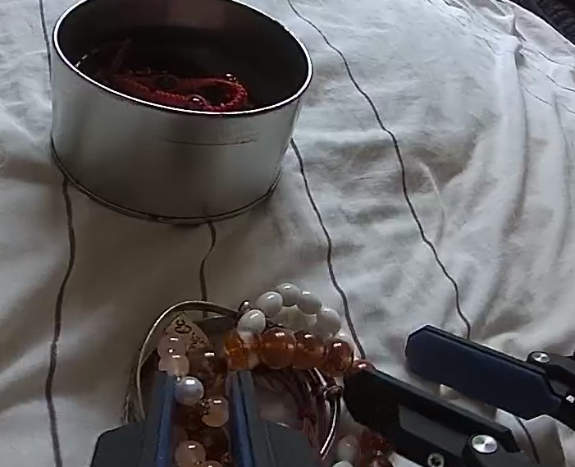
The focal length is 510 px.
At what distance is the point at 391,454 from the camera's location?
0.466 ft

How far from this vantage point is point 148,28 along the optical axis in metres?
0.20

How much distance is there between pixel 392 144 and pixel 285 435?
18.1 centimetres

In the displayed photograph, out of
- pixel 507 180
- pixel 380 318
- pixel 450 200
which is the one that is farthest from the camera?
pixel 507 180

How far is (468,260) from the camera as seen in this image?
0.22m

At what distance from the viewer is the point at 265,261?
0.18m

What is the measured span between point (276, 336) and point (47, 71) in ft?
0.54

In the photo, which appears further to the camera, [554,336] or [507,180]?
[507,180]

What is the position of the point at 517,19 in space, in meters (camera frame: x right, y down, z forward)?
(0.312, -0.277, 0.574)

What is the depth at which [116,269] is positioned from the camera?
154 millimetres

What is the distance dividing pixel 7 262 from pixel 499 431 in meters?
0.15

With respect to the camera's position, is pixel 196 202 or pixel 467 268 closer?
pixel 196 202

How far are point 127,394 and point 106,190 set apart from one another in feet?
0.24

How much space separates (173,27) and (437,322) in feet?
0.55

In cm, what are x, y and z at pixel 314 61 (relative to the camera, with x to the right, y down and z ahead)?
(1.7, -9.4, 26.7)

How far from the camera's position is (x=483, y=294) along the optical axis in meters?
0.21

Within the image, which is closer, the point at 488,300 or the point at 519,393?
the point at 519,393

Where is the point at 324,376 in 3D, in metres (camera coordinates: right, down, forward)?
(0.012, 0.043, 0.149)

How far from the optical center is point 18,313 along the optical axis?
12.9 cm

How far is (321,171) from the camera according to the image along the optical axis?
0.23m

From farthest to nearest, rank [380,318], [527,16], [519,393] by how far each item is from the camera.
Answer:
[527,16] > [380,318] > [519,393]

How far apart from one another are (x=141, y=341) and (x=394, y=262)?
0.370 ft

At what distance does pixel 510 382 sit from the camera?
154 millimetres
